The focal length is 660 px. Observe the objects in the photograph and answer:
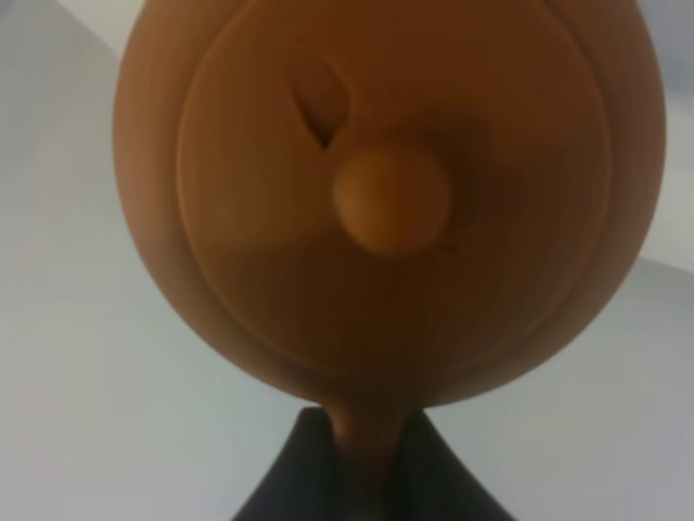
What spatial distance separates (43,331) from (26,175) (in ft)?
0.310

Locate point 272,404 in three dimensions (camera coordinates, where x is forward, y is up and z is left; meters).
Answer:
(0.399, -0.088, 0.044)

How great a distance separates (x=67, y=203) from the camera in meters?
0.387

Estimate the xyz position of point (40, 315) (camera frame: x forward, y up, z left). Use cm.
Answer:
(40.4, -3.5, 18.5)

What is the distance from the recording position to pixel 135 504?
406mm

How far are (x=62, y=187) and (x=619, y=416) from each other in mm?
336

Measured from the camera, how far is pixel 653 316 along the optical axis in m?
0.345

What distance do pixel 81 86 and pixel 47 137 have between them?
3.8 cm

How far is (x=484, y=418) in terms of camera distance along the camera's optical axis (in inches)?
14.96

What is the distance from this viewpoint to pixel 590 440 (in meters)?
0.362

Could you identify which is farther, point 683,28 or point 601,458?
point 601,458

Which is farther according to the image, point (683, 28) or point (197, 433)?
point (197, 433)

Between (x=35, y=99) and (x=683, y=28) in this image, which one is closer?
(x=683, y=28)

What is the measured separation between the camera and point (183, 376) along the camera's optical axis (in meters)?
0.399

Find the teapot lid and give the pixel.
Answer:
(390,202)

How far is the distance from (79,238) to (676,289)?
1.082ft

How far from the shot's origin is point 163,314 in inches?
15.44

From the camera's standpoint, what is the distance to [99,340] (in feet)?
1.307
